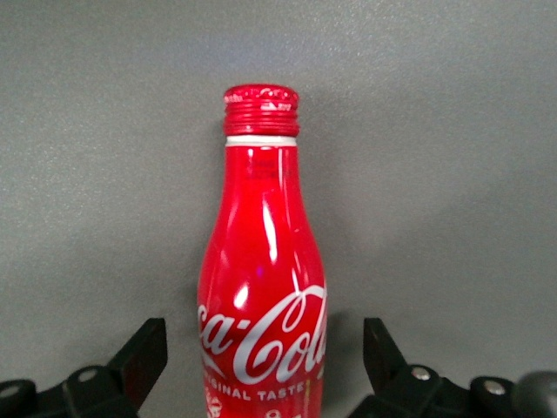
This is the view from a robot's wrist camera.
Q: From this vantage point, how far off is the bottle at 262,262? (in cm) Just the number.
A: 11.1
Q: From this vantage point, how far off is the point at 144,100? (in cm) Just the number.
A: 14.4
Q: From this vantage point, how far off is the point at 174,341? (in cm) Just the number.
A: 16.3
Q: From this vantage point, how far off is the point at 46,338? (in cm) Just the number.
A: 15.9
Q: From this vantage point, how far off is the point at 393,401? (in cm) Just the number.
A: 7.8
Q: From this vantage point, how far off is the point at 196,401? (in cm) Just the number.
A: 17.0
